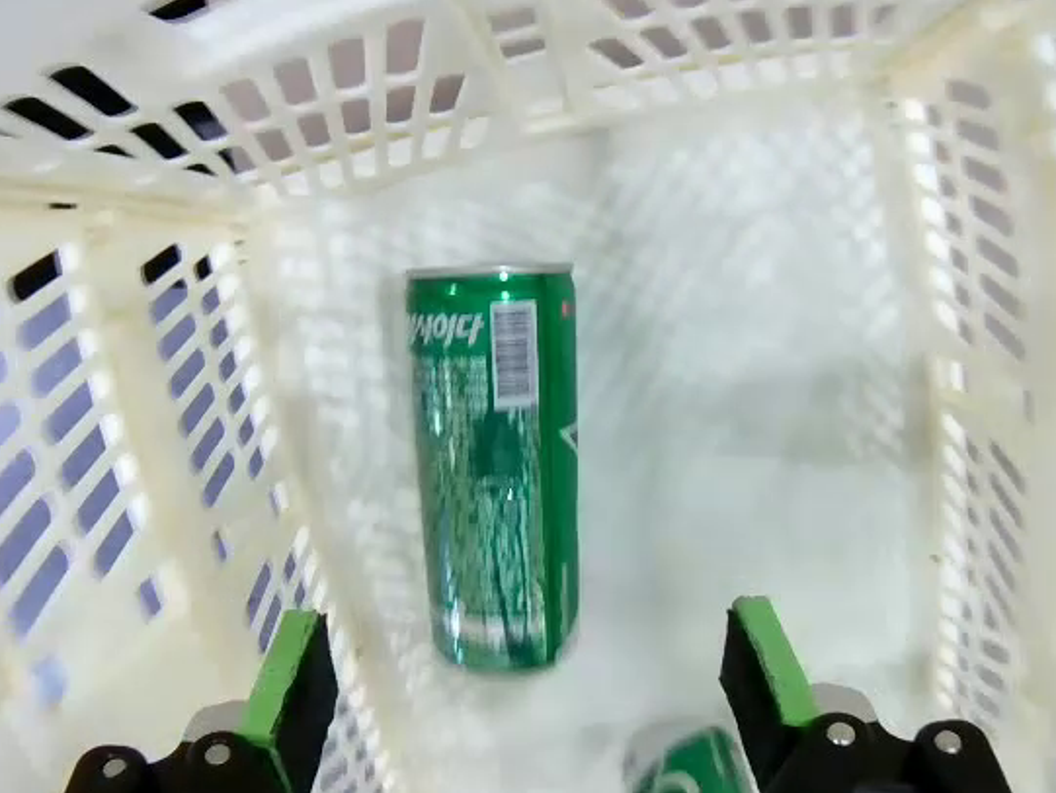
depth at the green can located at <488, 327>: 189 mm
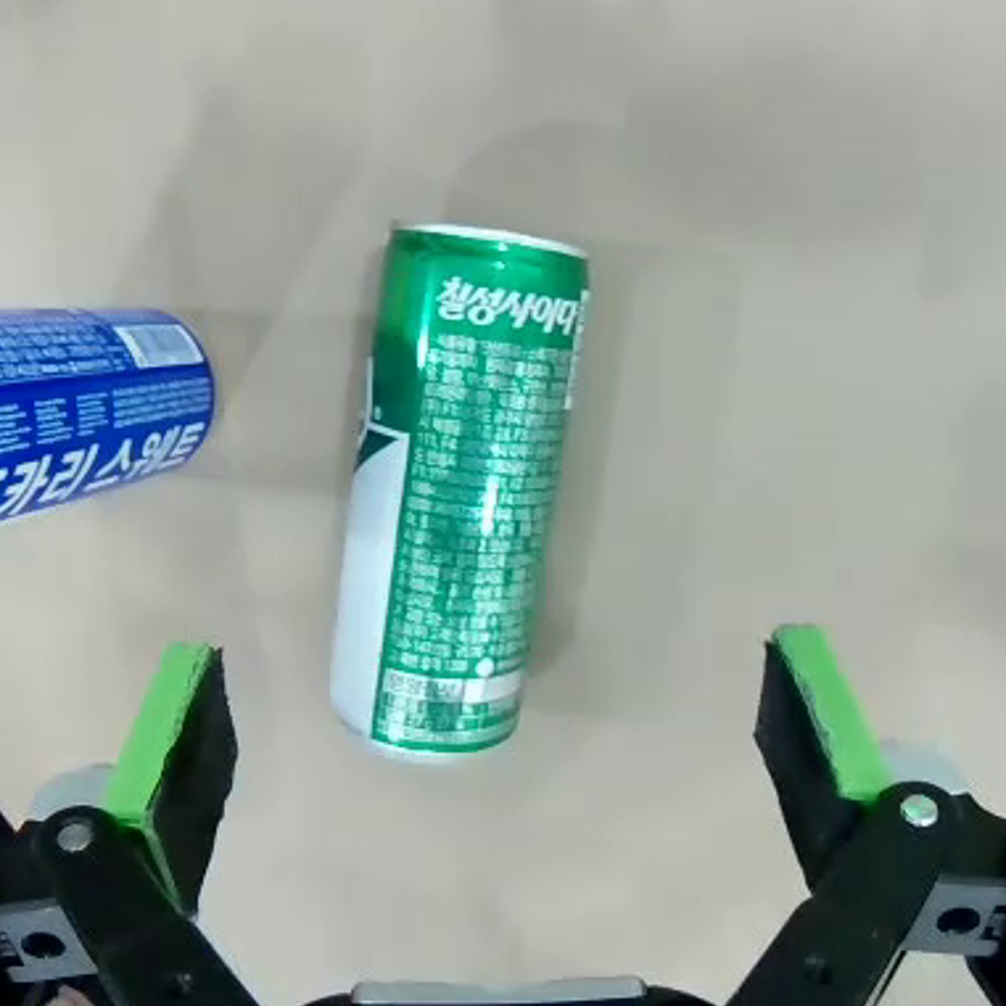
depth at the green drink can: 216 mm
